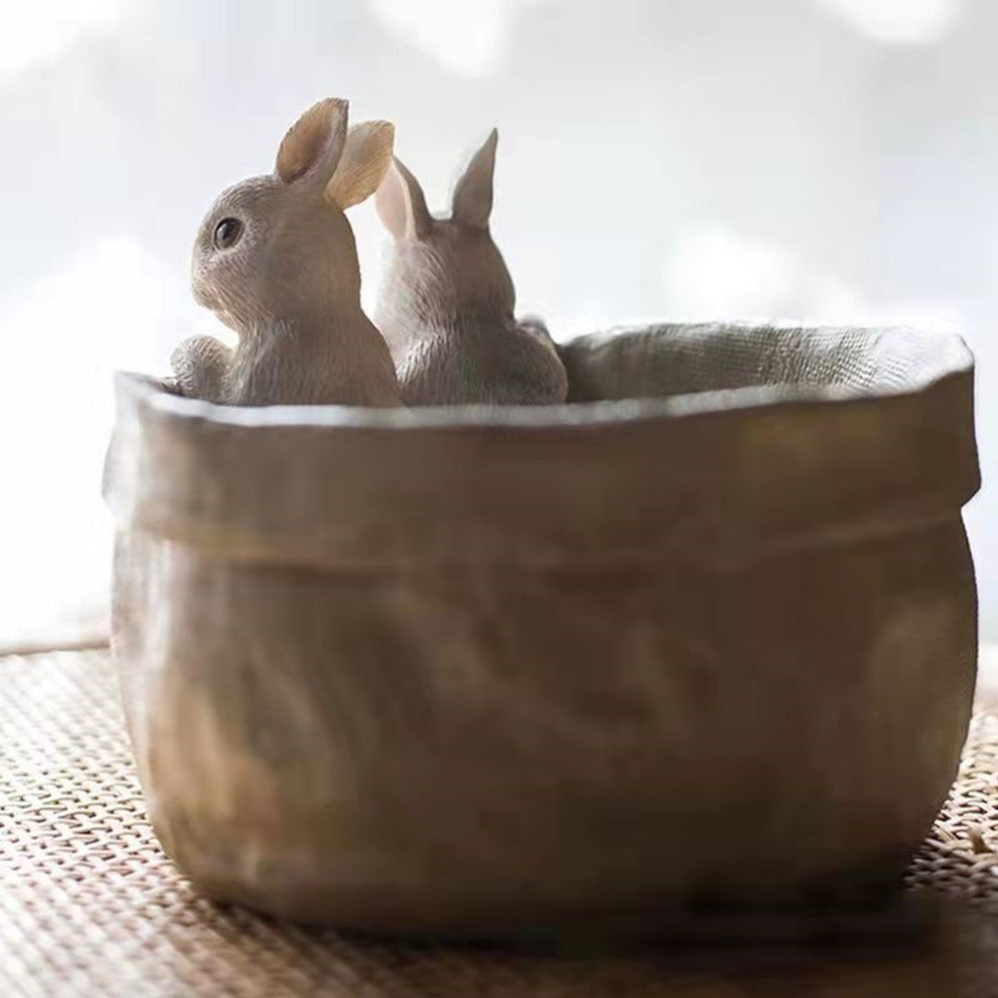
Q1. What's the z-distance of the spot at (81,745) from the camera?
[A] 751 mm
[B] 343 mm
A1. A

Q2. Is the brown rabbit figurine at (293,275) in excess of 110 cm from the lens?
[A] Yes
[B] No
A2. B

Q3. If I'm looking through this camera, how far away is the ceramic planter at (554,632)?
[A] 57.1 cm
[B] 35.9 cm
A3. A

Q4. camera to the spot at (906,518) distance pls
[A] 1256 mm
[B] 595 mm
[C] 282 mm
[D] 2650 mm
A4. B

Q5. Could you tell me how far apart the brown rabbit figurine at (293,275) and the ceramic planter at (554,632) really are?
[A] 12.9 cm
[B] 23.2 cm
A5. A

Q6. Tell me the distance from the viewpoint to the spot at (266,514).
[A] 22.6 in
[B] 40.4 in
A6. A

